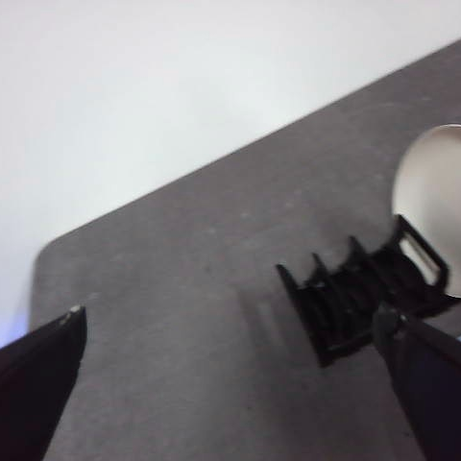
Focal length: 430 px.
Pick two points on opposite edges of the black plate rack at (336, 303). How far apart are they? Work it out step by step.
True span ≈ 18.1 cm
Edge pixels: (299, 316), (437, 254)
Apparent span = √((437 − 299)² + (316 − 254)²) = 151 px
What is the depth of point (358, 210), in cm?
69.6
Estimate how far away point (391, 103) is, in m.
0.84
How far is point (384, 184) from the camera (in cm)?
71.1
